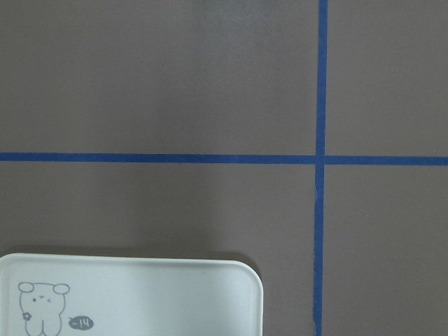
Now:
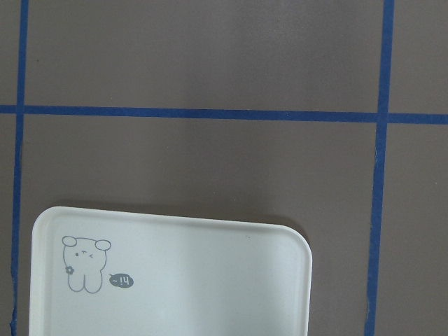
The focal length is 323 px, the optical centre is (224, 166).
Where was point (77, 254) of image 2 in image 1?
[34, 299]
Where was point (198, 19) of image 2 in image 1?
[151, 70]
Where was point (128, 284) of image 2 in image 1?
[88, 326]
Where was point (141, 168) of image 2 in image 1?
[99, 211]
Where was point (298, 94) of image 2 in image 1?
[246, 140]
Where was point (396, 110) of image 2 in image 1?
[332, 153]
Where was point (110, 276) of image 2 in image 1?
[70, 319]
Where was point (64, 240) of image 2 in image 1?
[20, 286]
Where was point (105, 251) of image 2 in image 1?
[63, 295]
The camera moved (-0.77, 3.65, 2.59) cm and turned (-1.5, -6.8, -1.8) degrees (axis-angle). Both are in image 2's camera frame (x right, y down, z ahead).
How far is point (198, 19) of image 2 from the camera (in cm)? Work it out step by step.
In image 1: (151, 70)
Lens distortion: small
With the camera's turn undone = (151, 70) rotated by (1.5, 6.8, 1.8) degrees = (193, 61)
Parallax in y = 61 − 19 = 42 px
Pixels from centre = 61 − 166 = -105 px
Depth = (focal length × move down − pixels from centre × move ahead) ÷ parallax = (323 × 3.65 − (-105) × 2.59) ÷ 42 = (1178.95 − (-271.95)) ÷ 42 = 1450.9 ÷ 42 = 34.5 cm
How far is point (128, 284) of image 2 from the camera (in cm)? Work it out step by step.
In image 1: (88, 326)
Lens distortion: small
With the camera's turn undone = (88, 326) rotated by (1.5, 6.8, 1.8) degrees = (128, 306)
Parallax in y = 306 − 284 = 22 px
Pixels from centre = 306 − 166 = 140 px
Depth = (focal length × move down − pixels from centre × move ahead) ÷ parallax = (323 × 3.65 − 140 × 2.59) ÷ 22 = (1178.95 − 362.6) ÷ 22 = 816.35 ÷ 22 = 37.1 cm
